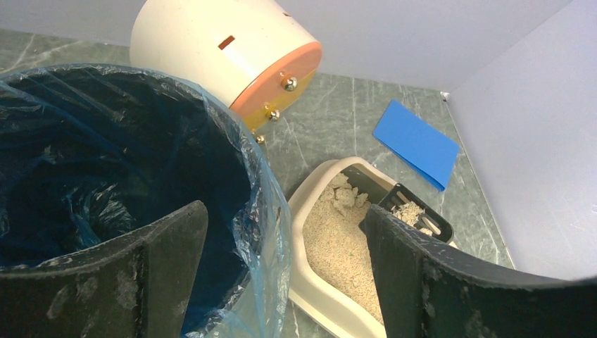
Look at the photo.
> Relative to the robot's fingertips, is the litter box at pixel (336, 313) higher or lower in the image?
lower
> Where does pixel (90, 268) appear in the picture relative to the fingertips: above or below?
below
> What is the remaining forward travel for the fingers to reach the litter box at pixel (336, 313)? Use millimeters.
around 39 millimeters
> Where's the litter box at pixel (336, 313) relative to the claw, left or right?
right
